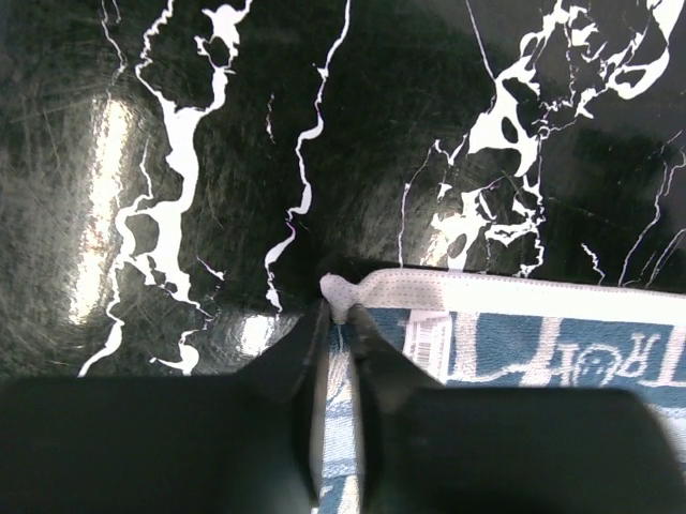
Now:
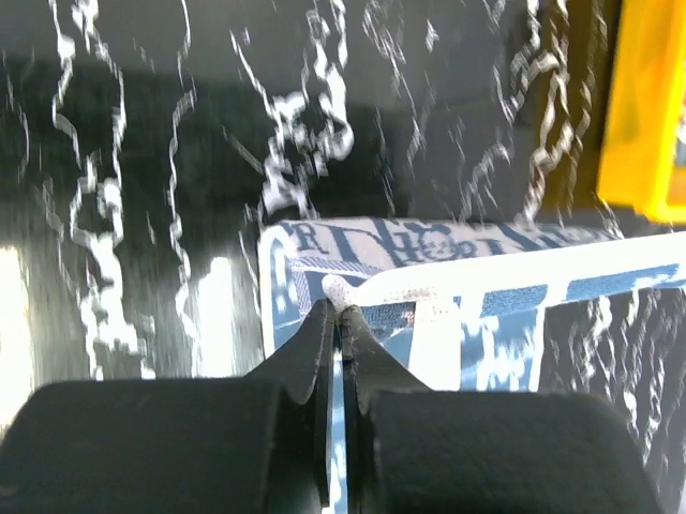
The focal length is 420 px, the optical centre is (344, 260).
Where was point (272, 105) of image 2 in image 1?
out of view
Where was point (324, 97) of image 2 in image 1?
out of view
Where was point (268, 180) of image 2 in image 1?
[489, 100]
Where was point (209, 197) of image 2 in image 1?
[383, 94]
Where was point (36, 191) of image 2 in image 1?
out of view
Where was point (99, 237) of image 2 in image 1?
[181, 98]
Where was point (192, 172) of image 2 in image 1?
[373, 38]
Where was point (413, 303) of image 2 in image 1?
moved
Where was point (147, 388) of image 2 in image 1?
on the gripper
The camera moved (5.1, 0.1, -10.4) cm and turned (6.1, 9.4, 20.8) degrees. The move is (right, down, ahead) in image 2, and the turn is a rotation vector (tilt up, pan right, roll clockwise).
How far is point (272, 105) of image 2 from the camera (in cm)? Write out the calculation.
Same point in image 1: out of view, so can't triangulate
Depth by eye ≈ 24.3 cm
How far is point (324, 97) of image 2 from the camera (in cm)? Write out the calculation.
Same point in image 1: out of view, so can't triangulate
Depth by eye ≈ 25.5 cm
